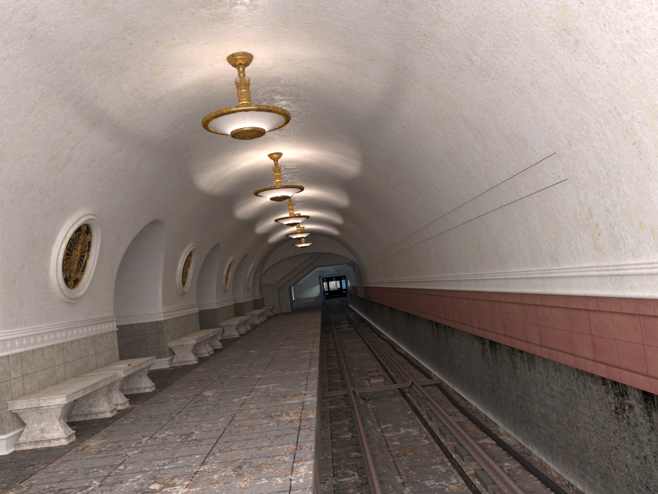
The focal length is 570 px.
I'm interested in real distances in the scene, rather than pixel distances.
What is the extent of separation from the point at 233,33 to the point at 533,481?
18.7 feet

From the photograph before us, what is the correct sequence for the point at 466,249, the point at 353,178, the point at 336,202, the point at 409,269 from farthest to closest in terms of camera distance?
the point at 336,202 → the point at 409,269 → the point at 353,178 → the point at 466,249

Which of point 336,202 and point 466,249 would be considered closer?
point 466,249

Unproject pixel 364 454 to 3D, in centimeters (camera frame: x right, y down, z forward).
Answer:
(45, 268, 738)

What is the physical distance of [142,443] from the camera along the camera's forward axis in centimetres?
552

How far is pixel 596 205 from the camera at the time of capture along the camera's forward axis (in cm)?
439

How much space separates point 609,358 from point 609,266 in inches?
30.7

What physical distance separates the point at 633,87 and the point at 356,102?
14.9ft

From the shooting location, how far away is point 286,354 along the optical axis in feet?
38.2

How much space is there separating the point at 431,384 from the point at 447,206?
4.91 m

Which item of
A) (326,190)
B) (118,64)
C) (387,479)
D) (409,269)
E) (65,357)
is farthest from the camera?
(326,190)

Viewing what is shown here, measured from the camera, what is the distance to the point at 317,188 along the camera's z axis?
15.5m

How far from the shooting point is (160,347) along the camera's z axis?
1175 cm

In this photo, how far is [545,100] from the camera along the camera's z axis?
4.41 m

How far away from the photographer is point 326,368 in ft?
52.6

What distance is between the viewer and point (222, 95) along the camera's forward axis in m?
7.59

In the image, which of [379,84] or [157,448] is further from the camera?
[379,84]

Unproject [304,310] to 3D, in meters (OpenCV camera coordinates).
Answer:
(-1.35, 3.56, 32.02)

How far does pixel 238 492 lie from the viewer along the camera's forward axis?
3842 mm

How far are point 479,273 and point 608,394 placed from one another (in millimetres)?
3249

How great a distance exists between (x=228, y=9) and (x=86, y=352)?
5073 mm

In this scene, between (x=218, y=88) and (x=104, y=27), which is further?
(x=218, y=88)

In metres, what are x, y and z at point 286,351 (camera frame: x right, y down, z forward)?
(-0.91, 2.22, 12.12)
